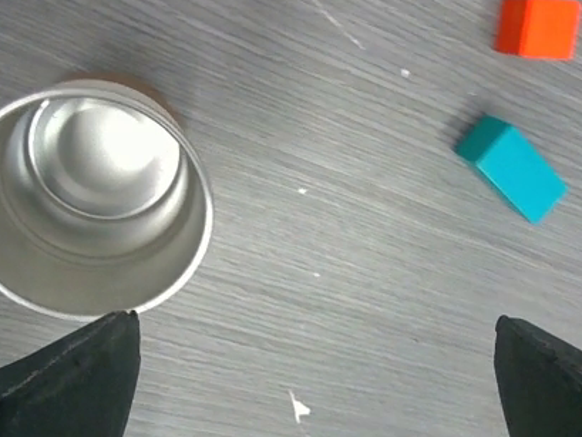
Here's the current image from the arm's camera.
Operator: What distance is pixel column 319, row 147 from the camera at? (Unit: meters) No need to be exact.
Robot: approx. 0.29 m
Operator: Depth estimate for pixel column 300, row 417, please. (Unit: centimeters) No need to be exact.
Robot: approx. 34 cm
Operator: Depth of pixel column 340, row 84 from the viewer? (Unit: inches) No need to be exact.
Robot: approx. 11 in
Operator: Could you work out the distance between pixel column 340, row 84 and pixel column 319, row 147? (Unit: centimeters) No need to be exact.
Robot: approx. 3 cm
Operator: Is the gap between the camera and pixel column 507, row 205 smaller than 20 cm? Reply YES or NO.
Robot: NO
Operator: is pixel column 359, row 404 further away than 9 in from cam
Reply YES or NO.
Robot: YES
